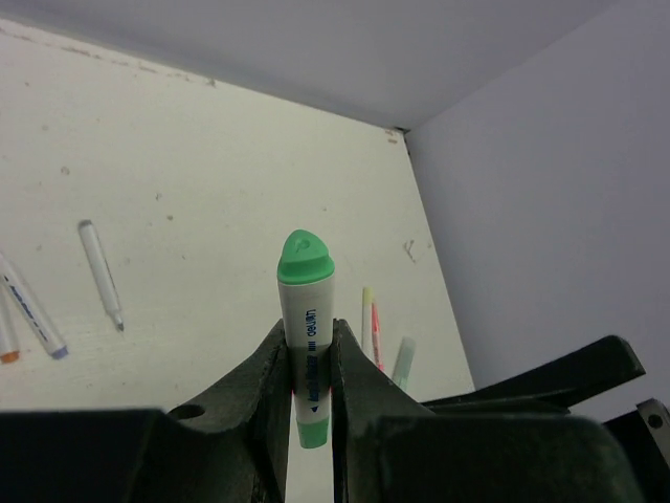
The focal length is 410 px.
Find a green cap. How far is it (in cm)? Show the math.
Pixel: (306, 262)
Edge pixels: (306, 231), (306, 283)
Size in the image = 283 - 231 = 52 px
Real size ~ 1.3 cm
Depth = focal length * real size / size in the image = 410 * 1.3 / 52 = 10.2 cm
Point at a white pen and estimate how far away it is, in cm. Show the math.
Pixel: (87, 231)
Edge pixels: (83, 220), (121, 330)
Size in the image = sqrt((121 - 83)**2 + (330 - 220)**2) = 116 px
Real size ~ 11.3 cm
Depth = focal length * real size / size in the image = 410 * 11.3 / 116 = 39.9 cm
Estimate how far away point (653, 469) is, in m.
0.182
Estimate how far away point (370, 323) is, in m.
0.631
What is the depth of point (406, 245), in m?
0.766
